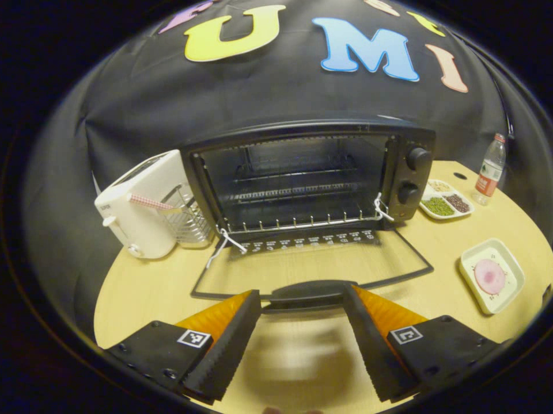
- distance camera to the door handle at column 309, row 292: 8.3 in
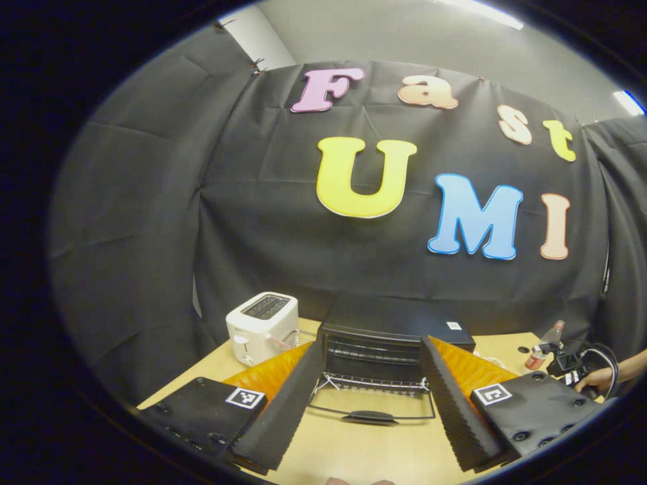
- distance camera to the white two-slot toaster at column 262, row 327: 17.8 in
